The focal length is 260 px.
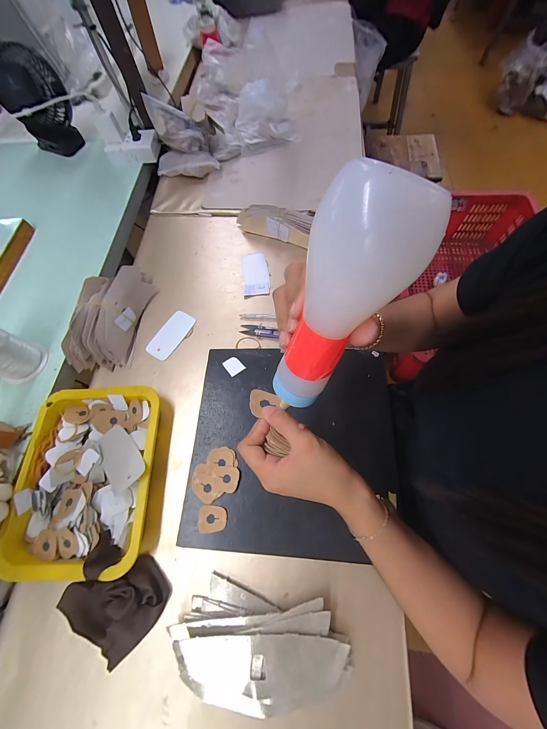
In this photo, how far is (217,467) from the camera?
38.8cm

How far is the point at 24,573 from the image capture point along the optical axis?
1.111 feet

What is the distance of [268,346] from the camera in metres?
0.49

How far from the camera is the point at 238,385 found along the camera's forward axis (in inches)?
17.52

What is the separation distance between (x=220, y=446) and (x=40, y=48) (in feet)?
3.79

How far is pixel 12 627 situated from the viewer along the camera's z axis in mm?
358

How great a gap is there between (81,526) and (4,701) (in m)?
0.20

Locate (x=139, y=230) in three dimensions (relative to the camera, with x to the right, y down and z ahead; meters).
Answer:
(-0.557, -0.557, 1.102)

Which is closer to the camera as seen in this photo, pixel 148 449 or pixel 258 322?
pixel 148 449

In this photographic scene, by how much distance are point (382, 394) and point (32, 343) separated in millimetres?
611

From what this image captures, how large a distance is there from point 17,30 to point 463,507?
1.35 m

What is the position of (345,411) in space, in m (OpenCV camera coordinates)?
(0.111, 0.073, 0.408)

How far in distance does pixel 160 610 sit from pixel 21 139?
1153 mm

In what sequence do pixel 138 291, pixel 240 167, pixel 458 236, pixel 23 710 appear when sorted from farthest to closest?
pixel 458 236 → pixel 240 167 → pixel 138 291 → pixel 23 710

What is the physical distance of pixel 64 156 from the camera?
70.6 cm

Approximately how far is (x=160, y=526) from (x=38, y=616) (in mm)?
189

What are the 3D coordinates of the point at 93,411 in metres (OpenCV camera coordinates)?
(-0.296, 0.078, 0.436)

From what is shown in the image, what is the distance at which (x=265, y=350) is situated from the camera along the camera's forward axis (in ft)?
1.52

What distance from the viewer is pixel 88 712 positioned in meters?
0.32

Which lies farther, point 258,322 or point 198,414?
point 258,322

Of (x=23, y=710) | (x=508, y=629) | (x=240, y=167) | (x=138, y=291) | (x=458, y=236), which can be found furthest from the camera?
(x=458, y=236)

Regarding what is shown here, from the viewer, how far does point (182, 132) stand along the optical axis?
2.005 ft

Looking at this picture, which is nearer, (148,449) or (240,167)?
(148,449)
